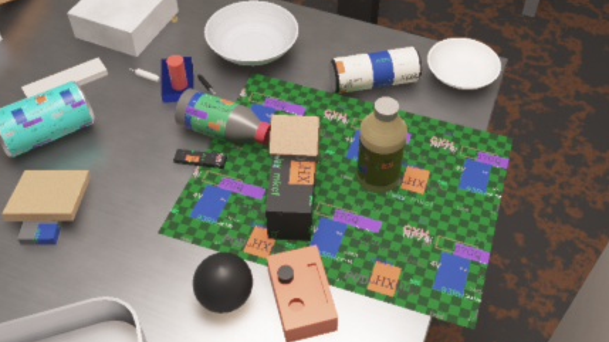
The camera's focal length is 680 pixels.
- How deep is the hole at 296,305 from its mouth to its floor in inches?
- 0.4 inches
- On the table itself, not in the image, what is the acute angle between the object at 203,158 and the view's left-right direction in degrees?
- 9 deg
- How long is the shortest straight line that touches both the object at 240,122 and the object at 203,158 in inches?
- 0.7 inches
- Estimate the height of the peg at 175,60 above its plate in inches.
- 1.9 inches
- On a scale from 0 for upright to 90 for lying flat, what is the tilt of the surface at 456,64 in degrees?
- 88 deg
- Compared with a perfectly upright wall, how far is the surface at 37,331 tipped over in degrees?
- 0 deg
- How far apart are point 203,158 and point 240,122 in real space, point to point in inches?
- 2.8 inches
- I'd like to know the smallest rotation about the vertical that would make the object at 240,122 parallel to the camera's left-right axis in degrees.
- 24 deg
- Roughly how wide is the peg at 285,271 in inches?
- 0.8 inches
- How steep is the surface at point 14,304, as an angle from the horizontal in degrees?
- 0 deg
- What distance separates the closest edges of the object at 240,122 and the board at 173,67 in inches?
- 0.7 inches
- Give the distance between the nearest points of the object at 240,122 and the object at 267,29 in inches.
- 3.1 inches
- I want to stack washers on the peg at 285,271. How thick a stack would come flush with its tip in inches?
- 0.5 inches
